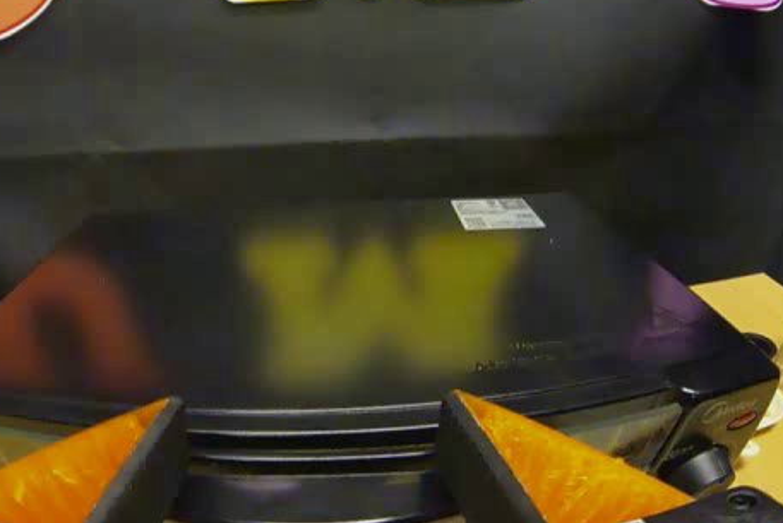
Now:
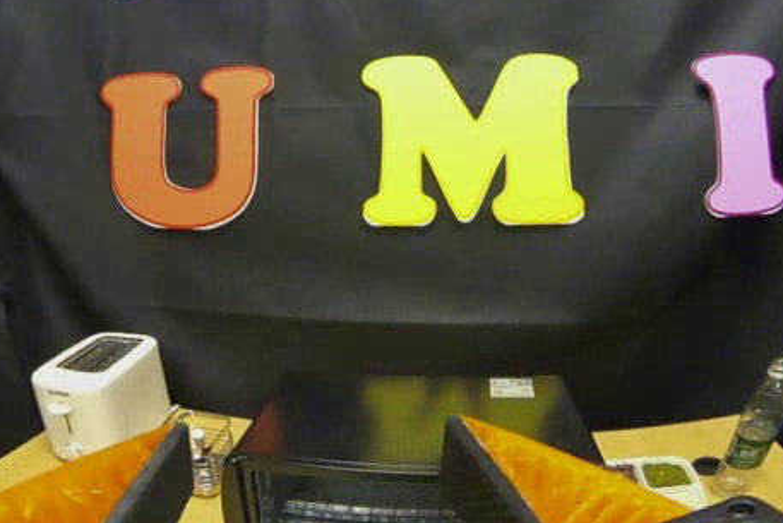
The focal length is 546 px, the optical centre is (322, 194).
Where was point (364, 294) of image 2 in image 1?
[225, 109]
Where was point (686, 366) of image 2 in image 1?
[679, 208]
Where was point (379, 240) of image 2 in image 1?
[245, 26]
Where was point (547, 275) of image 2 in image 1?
[492, 68]
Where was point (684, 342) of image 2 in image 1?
[676, 174]
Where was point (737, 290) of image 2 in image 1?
[732, 110]
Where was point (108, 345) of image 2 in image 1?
out of view
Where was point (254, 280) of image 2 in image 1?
[67, 107]
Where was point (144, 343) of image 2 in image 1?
out of view
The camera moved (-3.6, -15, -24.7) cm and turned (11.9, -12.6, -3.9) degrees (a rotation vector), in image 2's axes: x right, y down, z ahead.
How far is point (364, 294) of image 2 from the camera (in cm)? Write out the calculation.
In image 1: (225, 109)
Lens distortion: too large to triangulate
Depth by eye ≈ 78.4 cm
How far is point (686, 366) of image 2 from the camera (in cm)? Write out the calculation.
In image 1: (679, 208)
Lens distortion: too large to triangulate
Depth by eye ≈ 68.3 cm
